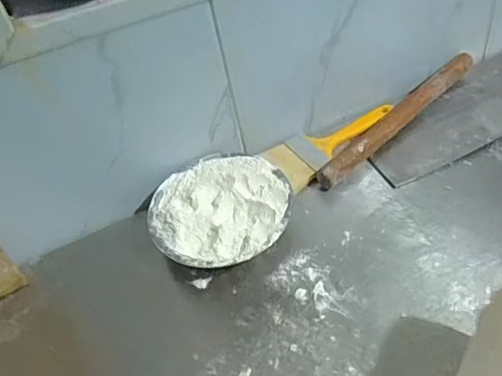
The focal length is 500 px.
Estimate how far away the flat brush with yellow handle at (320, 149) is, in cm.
63.7
